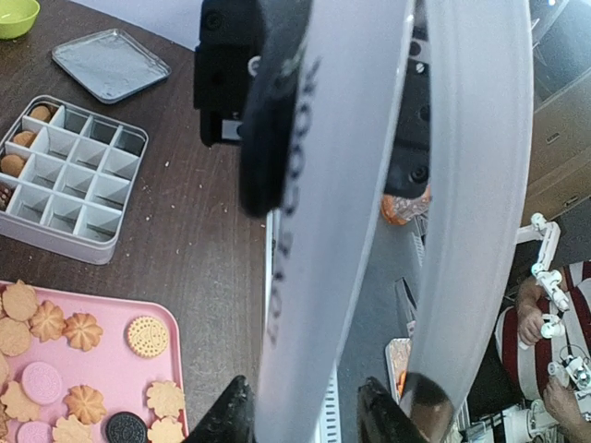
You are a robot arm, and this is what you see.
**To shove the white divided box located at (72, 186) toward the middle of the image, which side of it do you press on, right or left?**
Left.

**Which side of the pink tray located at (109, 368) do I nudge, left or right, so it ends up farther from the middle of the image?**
Right.

